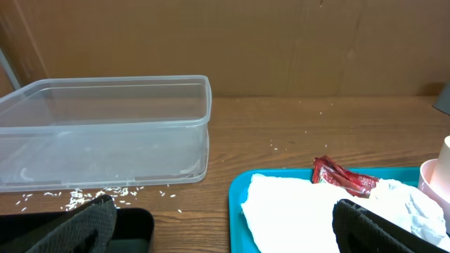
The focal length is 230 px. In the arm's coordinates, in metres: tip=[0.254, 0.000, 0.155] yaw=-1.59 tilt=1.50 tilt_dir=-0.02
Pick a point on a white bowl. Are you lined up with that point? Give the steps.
White bowl: at (427, 168)
Going straight down, the gripper lands: below the picture
Gap right in the picture: about 0.260 m
Gap up in the picture: about 0.160 m
Picture right, in the arm's axes = (cos(yaw), sin(yaw)) = (cos(-1.59), sin(-1.59)) = (-0.019, -1.000)
Picture up, in the arm's axes = (-sin(yaw), cos(yaw)) = (1.000, -0.019)
Move = gap right * picture right + gap up * picture up = 0.260 * (-0.019, -1.000) + 0.160 * (1.000, -0.019) = (0.155, -0.263) m
Goal = tip + move = (0.254, 0.000) + (0.155, -0.263) = (0.409, -0.263) m
Distance to move = sqrt(0.155^2 + (-0.263)^2) = 0.305 m
Lined up (within 0.02 m)? 0.305 >= 0.02, so no
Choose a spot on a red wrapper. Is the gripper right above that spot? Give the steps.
Red wrapper: at (332, 174)
Going straight down, the gripper lands: below the picture
Gap right in the picture: about 0.150 m
Gap up in the picture: about 0.175 m
Picture right, in the arm's axes = (cos(yaw), sin(yaw)) = (cos(-1.59), sin(-1.59)) = (-0.019, -1.000)
Picture up, in the arm's axes = (-sin(yaw), cos(yaw)) = (1.000, -0.019)
Move = gap right * picture right + gap up * picture up = 0.150 * (-0.019, -1.000) + 0.175 * (1.000, -0.019) = (0.172, -0.153) m
Goal = tip + move = (0.254, 0.000) + (0.172, -0.153) = (0.426, -0.153) m
Distance to move = sqrt(0.172^2 + (-0.153)^2) = 0.230 m
Lined up (within 0.02 m)? 0.230 >= 0.02, so no
